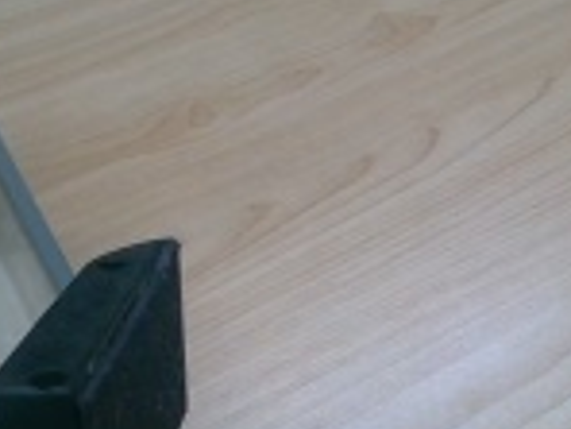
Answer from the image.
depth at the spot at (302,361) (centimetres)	27.6
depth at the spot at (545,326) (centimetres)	28.4
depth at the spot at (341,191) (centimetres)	32.6
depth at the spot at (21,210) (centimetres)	20.2
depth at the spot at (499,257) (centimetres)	30.4
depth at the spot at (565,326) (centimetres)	28.4
